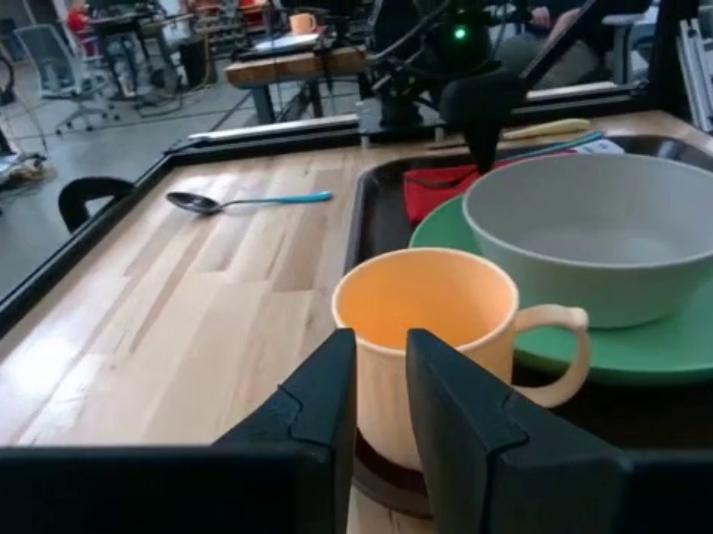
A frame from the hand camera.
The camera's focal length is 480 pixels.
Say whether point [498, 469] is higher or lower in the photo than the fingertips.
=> lower
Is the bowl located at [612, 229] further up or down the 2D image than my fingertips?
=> up
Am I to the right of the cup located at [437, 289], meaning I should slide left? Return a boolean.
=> false
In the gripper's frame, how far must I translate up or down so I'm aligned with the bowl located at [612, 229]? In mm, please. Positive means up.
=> -41
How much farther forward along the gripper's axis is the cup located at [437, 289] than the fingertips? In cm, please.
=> 14.1
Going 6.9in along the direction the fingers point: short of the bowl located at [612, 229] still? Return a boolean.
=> true
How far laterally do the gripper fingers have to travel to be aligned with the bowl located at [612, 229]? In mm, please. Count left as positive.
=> -199
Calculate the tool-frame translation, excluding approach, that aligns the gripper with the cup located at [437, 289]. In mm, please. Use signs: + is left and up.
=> -39, -41
